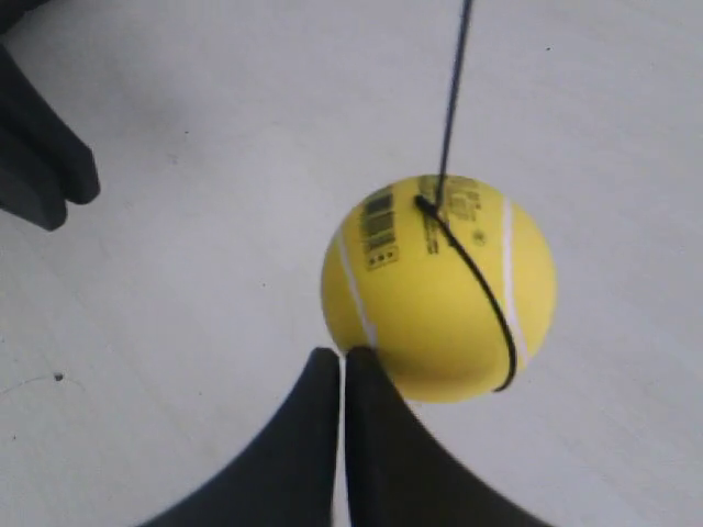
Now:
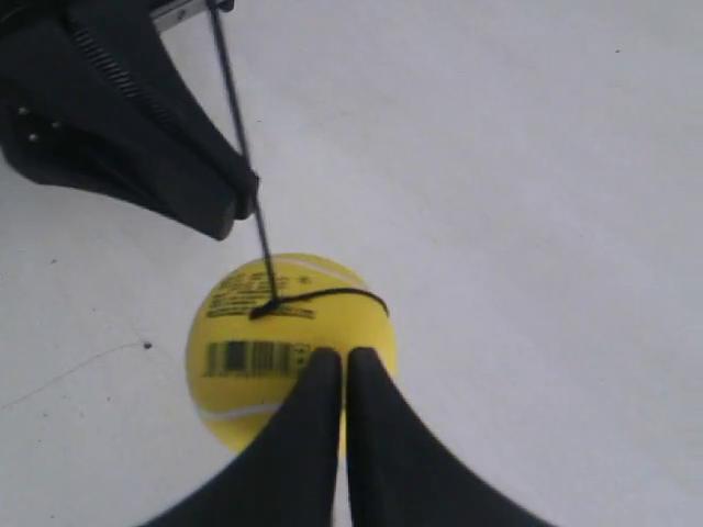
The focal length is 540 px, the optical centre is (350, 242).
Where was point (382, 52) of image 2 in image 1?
[312, 59]
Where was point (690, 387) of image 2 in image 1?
[618, 383]
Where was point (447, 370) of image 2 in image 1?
hidden
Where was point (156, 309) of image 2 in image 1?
[69, 337]
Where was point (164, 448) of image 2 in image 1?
[74, 487]
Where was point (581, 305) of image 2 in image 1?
hidden
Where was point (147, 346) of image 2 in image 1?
[58, 378]
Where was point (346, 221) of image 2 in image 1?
[273, 233]
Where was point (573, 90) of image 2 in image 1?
[502, 90]
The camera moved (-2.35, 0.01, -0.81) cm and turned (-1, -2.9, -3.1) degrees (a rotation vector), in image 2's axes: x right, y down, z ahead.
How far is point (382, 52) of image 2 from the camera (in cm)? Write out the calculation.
In image 1: (312, 59)
Lens distortion: small
With the camera's turn undone = (312, 59) rotated by (1, 2.9, 3.1) degrees = (349, 48)
Shift in x = 349 - 382 = -33 px
Pixels from centre = 349 - 350 = -1 px
Depth = (focal length · move right - pixels from centre · move ahead) / shift = (540 · (-2.35) - (-1) · (-0.81)) / (-33) = (-1269 - 0.81) / (-33) = -1269.81 / (-33) = 38.5 cm
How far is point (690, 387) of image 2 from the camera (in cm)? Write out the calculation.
In image 1: (618, 383)
Lens distortion: small
With the camera's turn undone = (618, 383) rotated by (1, 2.9, 3.1) degrees = (644, 392)
Shift in x = 644 - 690 = -46 px
Pixels from centre = 644 - 350 = 294 px
Depth = (focal length · move right - pixels from centre · move ahead) / shift = (540 · (-2.35) - 294 · (-0.81)) / (-46) = (-1269 - (-238.14)) / (-46) = -1030.86 / (-46) = 22.4 cm
